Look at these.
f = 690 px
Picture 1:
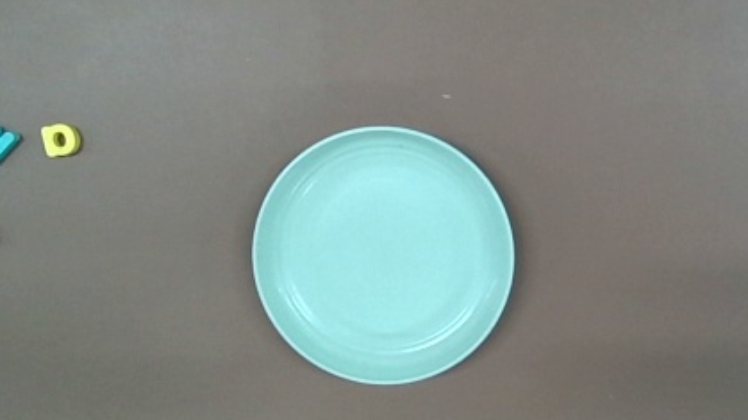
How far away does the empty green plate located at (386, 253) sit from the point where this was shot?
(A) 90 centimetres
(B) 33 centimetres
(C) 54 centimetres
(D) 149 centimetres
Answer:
(C)
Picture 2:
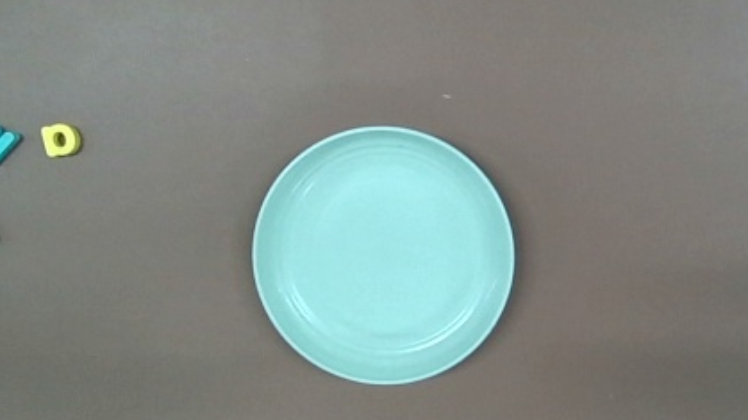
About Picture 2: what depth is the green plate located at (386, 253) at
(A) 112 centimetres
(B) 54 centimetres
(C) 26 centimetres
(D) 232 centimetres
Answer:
(B)
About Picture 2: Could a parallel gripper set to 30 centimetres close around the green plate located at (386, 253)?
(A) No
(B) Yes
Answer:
(B)
